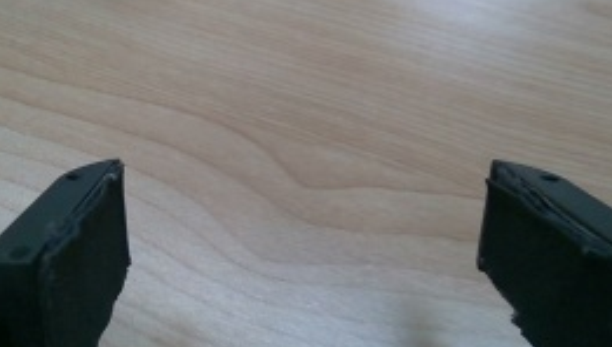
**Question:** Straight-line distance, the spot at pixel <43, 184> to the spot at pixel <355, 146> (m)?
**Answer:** approximately 0.094 m

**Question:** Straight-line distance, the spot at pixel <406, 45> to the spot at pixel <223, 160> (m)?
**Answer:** approximately 0.077 m

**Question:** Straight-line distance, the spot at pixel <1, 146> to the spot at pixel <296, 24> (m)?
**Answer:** approximately 0.107 m

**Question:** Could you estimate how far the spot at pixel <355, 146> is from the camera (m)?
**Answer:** approximately 0.156 m

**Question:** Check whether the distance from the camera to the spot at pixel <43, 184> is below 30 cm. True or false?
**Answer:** true

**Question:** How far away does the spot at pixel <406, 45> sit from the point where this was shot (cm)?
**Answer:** approximately 18.0 cm

